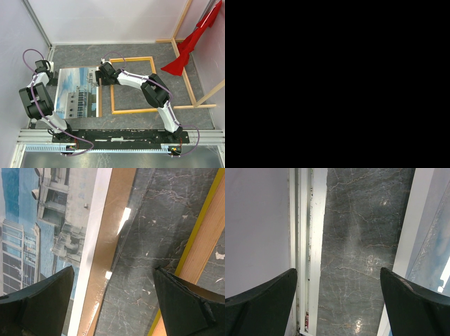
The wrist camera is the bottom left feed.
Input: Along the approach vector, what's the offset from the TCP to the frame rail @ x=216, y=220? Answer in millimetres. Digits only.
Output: 15
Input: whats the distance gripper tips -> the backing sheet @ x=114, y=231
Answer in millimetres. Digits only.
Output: 39
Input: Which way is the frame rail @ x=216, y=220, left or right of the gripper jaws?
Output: right
